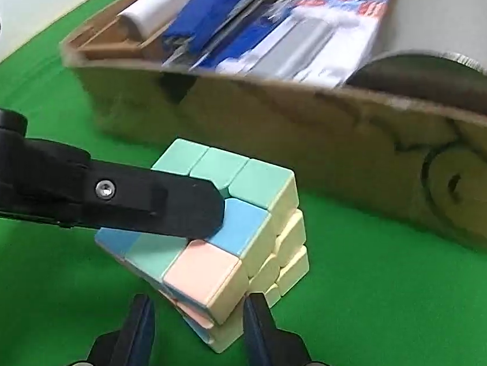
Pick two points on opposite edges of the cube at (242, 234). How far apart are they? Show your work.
Actual span ≈ 1.5 cm
Edge pixels: (229, 252), (262, 208)
Apparent span = √((262 − 229)² + (252 − 208)²) = 55 px
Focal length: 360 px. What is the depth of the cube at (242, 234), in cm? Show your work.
Distance from the camera = focal length × actual span / apparent span = 360 × 1.5 / 55 = 9.8 cm
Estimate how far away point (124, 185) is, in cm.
8.5
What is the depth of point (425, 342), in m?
0.10
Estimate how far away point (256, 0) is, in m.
0.20
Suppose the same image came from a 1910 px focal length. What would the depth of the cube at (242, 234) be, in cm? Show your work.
Distance from the camera = focal length × actual span / apparent span = 1910 × 1.5 / 55 = 52.1 cm
